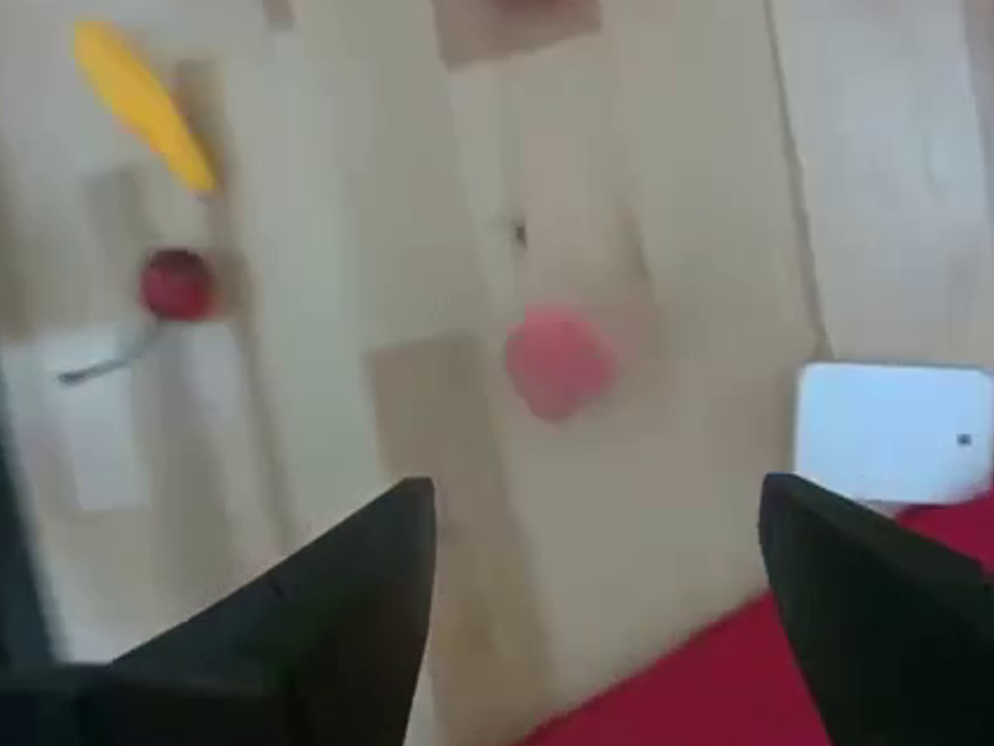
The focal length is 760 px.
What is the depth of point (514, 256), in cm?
21.9
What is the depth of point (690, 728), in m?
0.21
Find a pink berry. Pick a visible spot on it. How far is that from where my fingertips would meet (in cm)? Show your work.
Where the fingertips would meet: pixel (600, 501), depth ≈ 10.9 cm
Pink berry: pixel (556, 362), depth ≈ 21.9 cm
Forward = object depth - fingertip depth = 21.9 - 10.9 = 11.0 cm
Right of the fingertips ≈ -0.2 cm
Down from the fingertips ≈ -2.1 cm
Straight-line distance = √(forward² + right² + down²) = √(11.0² + (-0.2)² + (-2.1)²) = 11.2 cm
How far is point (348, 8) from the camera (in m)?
0.22
